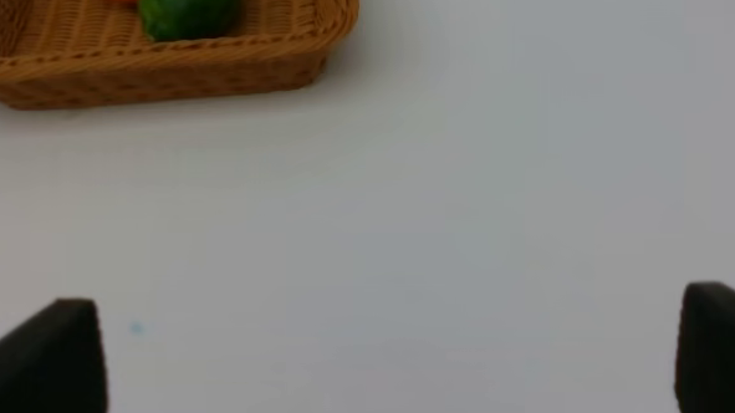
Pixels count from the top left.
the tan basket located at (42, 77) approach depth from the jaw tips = 36.3 cm.
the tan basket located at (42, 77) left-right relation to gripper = Left.
